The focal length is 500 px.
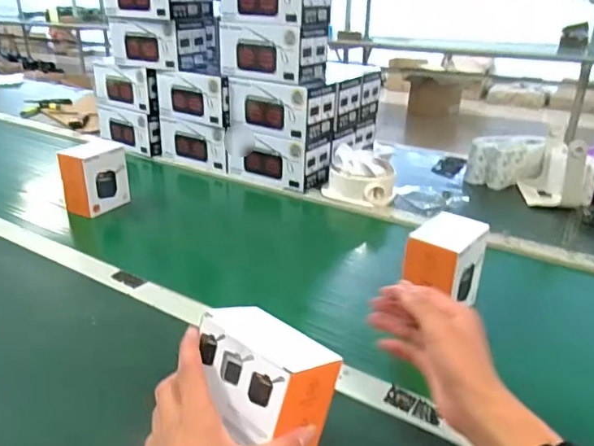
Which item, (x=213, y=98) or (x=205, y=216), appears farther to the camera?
(x=205, y=216)

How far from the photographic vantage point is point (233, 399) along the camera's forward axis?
1.216ft

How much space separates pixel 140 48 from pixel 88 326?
68.6 cm

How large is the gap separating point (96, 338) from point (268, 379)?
0.302m

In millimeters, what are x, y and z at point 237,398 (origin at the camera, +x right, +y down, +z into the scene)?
(-44, 129, 368)

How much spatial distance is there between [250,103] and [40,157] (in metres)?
0.604

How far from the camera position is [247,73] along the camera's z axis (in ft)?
3.154

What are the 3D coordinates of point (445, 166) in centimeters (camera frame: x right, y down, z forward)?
(33.4, -12.7, 113.7)

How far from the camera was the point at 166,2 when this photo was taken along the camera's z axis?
97.6 cm

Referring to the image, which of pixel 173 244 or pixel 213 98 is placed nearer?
pixel 213 98

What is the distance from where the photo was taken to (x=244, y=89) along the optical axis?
3.173 feet

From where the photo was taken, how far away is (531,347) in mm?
759

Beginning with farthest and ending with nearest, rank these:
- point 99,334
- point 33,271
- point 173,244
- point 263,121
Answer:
point 173,244 → point 263,121 → point 33,271 → point 99,334

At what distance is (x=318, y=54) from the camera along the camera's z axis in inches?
37.30

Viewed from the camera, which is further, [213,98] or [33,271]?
[213,98]

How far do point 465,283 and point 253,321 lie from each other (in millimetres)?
314

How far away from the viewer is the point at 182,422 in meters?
0.338

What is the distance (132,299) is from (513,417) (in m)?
0.452

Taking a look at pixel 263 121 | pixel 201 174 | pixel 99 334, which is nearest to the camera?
pixel 99 334

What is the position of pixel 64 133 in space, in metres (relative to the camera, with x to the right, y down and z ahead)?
(-0.589, -0.228, 1.257)

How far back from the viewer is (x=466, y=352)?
397 mm

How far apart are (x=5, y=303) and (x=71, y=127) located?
0.799m

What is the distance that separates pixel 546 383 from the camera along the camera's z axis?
748mm
